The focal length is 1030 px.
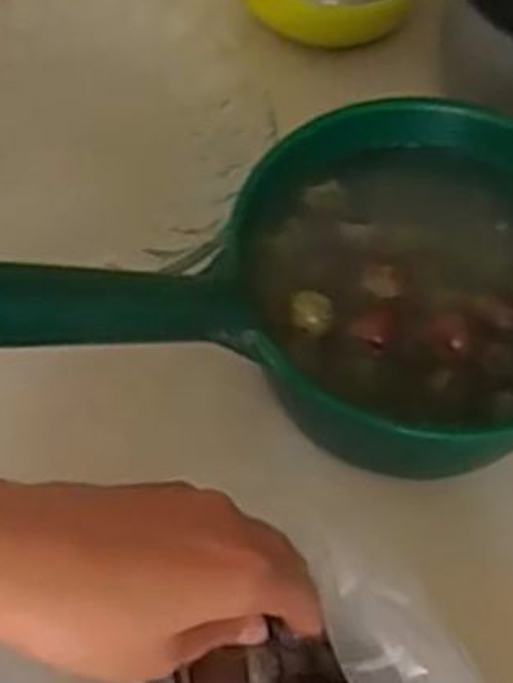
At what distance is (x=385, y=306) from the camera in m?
0.477

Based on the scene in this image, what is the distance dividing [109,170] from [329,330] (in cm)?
19.6

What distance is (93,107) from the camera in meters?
0.615

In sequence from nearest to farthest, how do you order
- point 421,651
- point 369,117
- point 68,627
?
point 68,627 < point 421,651 < point 369,117

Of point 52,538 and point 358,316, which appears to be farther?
point 358,316

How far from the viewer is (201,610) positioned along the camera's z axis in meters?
0.317

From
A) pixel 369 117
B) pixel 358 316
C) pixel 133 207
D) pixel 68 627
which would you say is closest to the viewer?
pixel 68 627

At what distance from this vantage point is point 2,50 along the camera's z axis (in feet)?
2.087

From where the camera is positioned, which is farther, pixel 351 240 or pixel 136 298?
pixel 351 240

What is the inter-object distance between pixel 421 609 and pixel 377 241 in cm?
18.8

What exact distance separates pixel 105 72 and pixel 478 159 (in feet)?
0.772

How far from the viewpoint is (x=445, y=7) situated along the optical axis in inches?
23.72

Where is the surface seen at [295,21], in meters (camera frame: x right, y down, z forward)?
(0.023, -0.192, 0.638)

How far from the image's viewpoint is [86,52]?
63.6cm

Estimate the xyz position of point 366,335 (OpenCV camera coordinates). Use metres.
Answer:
(0.050, -0.002, 0.467)

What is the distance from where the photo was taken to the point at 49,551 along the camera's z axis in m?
0.304

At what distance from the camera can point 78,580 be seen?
0.992 feet

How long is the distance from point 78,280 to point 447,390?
17.0 centimetres

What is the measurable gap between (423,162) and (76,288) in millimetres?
212

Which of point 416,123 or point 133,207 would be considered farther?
point 133,207

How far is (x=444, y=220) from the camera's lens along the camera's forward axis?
0.506 m

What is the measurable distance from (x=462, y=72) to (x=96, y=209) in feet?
0.724

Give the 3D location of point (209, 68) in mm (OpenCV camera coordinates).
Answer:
(-28, -161, 627)
